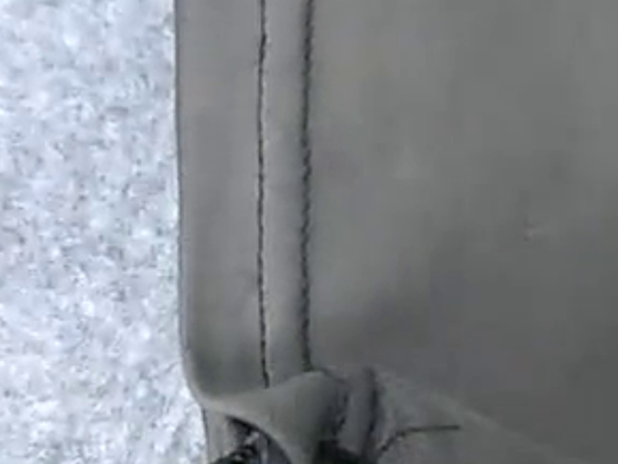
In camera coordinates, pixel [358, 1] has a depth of 15 cm.
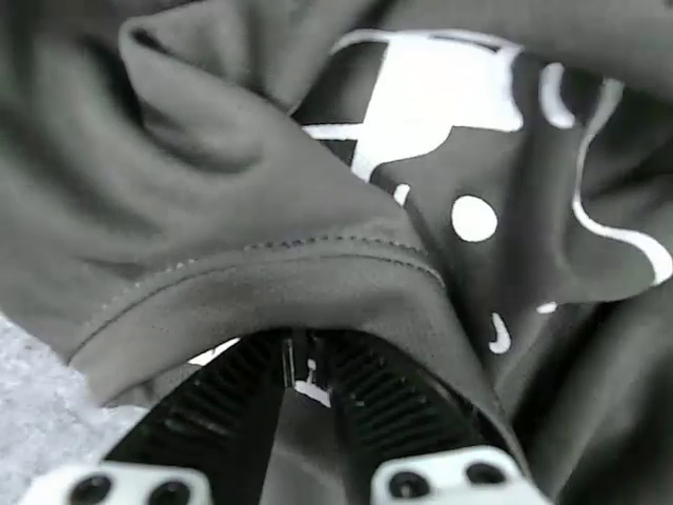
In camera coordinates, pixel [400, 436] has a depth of 8 cm.
